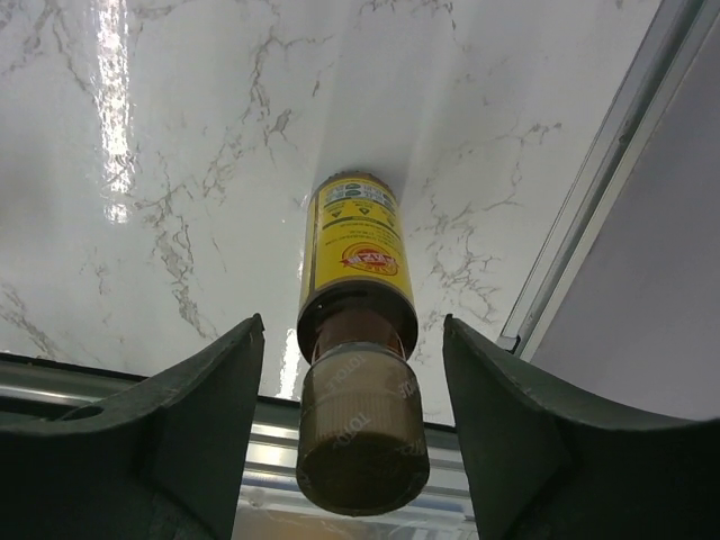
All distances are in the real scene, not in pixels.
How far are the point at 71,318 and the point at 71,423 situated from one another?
0.22 metres

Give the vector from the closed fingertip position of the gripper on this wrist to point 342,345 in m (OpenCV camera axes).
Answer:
(-0.002, -0.002, -0.041)

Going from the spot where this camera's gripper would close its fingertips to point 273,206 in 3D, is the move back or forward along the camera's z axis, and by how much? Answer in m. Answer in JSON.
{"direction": "forward", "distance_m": 0.072}

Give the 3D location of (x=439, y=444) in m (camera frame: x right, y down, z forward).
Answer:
(0.058, 0.125, 0.314)

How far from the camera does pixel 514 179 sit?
0.22m

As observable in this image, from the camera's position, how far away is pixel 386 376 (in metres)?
0.10

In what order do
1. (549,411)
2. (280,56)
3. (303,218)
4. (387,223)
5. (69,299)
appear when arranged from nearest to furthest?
(549,411) → (387,223) → (280,56) → (303,218) → (69,299)

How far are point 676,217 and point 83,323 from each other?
0.33 meters

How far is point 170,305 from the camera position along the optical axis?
0.815 feet

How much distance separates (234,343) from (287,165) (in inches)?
4.53

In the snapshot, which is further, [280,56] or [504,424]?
[280,56]

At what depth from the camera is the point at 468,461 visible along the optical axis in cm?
11.9

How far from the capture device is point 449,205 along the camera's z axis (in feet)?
0.73

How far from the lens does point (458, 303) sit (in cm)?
25.1

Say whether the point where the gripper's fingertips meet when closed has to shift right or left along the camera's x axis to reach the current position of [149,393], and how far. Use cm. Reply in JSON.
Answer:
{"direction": "left", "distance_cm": 4.0}

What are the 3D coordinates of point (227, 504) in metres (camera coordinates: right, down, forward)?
(-0.033, 0.059, 0.109)

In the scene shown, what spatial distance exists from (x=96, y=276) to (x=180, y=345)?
2.39 inches

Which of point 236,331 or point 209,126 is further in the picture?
point 209,126

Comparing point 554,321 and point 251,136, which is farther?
point 554,321

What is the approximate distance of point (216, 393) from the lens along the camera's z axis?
0.10 metres

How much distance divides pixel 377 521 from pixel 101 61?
1.154ft

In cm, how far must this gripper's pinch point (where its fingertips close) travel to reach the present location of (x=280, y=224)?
9.7

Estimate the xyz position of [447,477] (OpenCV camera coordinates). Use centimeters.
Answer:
(6.6, 15.3, 32.4)

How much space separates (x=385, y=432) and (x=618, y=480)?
4.3 cm

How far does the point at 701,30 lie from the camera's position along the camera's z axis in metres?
0.21

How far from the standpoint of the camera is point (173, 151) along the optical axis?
0.21 meters

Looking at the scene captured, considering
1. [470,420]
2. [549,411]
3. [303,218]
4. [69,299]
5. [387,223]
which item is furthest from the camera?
[69,299]
